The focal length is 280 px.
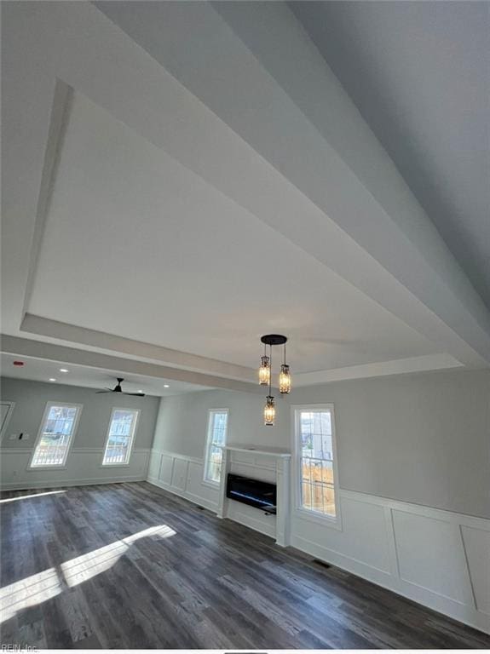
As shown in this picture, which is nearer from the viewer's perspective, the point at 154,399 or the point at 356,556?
the point at 356,556

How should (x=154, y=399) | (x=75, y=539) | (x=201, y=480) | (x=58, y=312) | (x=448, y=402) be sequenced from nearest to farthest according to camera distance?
(x=58, y=312) < (x=448, y=402) < (x=75, y=539) < (x=201, y=480) < (x=154, y=399)

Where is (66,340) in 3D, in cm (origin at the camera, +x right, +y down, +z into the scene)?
(-197, 15, 313)

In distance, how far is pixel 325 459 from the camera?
14.5 feet

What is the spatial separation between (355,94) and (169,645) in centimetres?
378

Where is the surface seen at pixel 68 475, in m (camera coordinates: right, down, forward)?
(-4.60, 3.88, 7.40)

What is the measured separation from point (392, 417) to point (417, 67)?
384 cm

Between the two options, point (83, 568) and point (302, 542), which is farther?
point (302, 542)

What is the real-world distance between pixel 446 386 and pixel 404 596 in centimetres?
243

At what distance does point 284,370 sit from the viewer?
8.40ft

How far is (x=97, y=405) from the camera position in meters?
8.07

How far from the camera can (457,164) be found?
3.78 feet

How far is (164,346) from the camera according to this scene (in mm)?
3736

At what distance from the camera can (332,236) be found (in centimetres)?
115

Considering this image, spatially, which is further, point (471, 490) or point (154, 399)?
point (154, 399)

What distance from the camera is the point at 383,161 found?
106 centimetres

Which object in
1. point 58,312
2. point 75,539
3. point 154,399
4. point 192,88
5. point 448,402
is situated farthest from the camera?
point 154,399

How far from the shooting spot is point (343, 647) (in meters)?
2.40

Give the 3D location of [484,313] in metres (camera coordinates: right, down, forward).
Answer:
(1.72, -0.09, 2.04)

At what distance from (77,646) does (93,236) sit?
317 centimetres

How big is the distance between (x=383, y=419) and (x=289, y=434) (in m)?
1.68

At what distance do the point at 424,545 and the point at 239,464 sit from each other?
10.7 feet

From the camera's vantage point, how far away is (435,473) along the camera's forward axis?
10.8 ft
